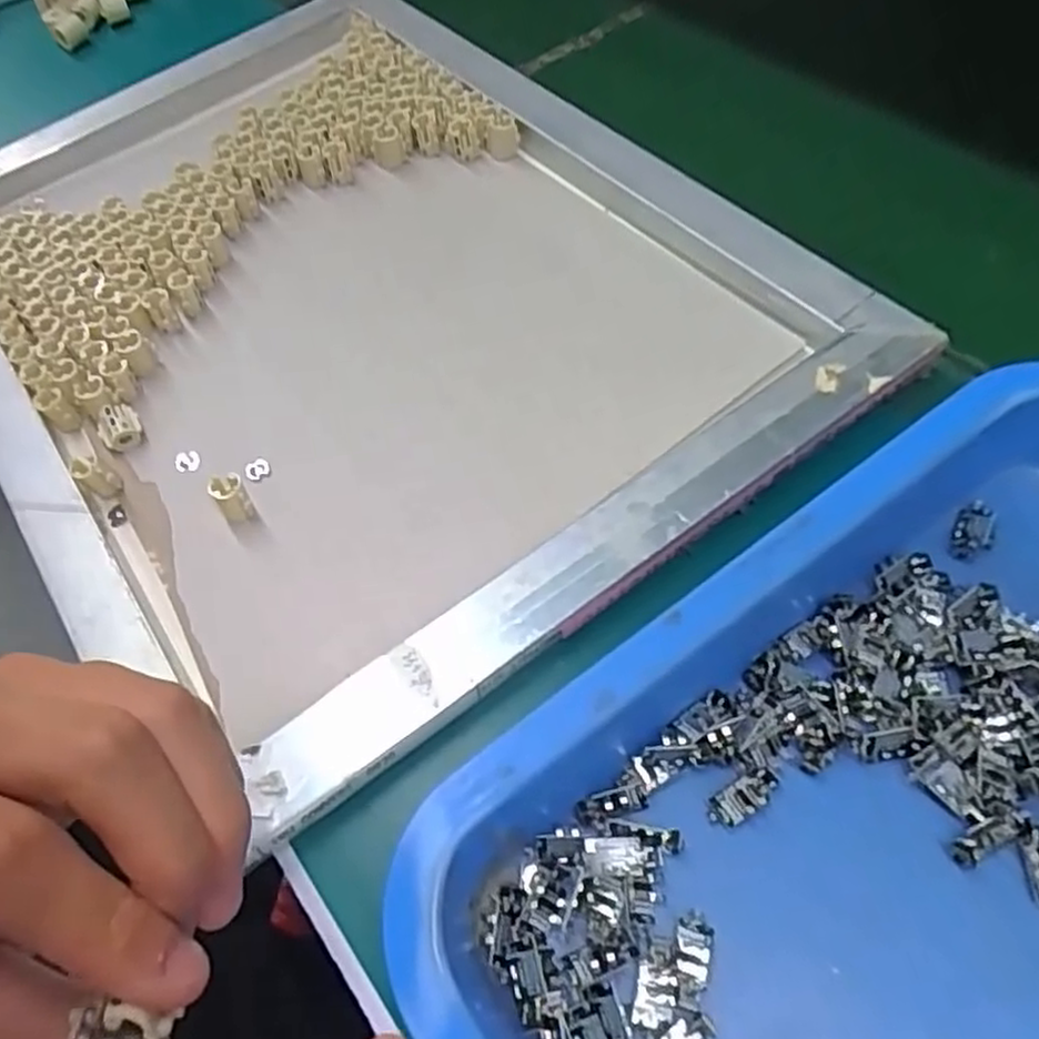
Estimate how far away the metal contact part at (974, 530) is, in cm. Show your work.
Edge pixels: (972, 502), (972, 558)
Real size ~ 2.2 cm
Apparent size = 558 - 502 = 56 px
Focal length ~ 800 px
Distance from the camera = focal length * real size / apparent size = 800 * 2.2 / 56 = 31.4 cm
